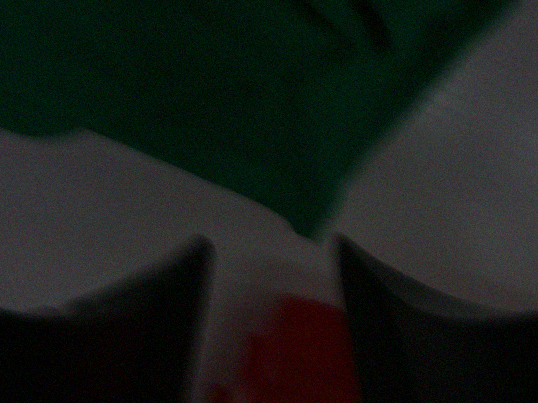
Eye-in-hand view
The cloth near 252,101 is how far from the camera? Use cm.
Approx. 14.2 cm
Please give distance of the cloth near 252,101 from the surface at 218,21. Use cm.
Approx. 3.4 cm
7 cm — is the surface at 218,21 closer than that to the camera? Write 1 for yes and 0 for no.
0
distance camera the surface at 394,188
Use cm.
Approx. 17.0 cm
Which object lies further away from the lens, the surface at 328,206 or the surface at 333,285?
The surface at 333,285
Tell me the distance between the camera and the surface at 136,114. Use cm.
Approx. 15.0 cm
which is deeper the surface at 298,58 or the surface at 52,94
The surface at 52,94
